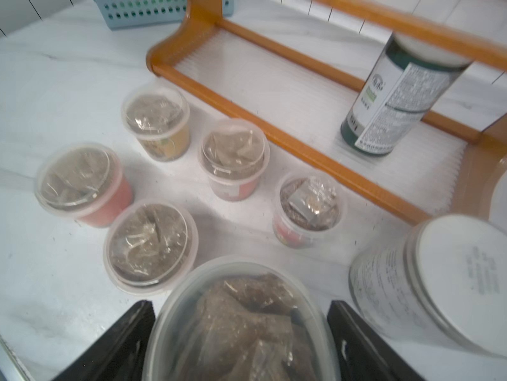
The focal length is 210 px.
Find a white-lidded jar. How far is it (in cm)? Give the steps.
Pixel: (453, 287)
Opposite edges: (445, 346), (468, 216)
Apparent span = √((468 − 445)² + (346 − 216)²) = 132 px
Physical span ≈ 8.8 cm
Distance from the camera = focal length × physical span ÷ apparent span = 210 × 8.8 ÷ 132 = 14.0 cm
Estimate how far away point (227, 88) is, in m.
0.367
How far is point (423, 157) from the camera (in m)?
0.305
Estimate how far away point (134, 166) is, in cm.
29.8
